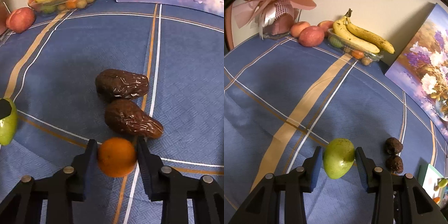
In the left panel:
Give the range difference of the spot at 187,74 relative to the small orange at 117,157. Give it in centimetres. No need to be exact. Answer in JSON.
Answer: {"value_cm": 4}
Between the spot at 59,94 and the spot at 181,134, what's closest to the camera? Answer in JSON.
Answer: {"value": "spot at 181,134"}
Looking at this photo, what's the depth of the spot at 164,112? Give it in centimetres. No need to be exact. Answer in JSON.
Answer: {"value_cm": 14}
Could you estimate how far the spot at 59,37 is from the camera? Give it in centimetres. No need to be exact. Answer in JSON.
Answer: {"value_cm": 22}
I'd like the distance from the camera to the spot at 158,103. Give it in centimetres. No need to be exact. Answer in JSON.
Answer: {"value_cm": 15}
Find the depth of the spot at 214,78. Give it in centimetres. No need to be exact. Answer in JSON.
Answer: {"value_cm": 14}
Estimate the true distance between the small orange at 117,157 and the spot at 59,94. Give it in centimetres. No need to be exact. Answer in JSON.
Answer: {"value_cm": 12}
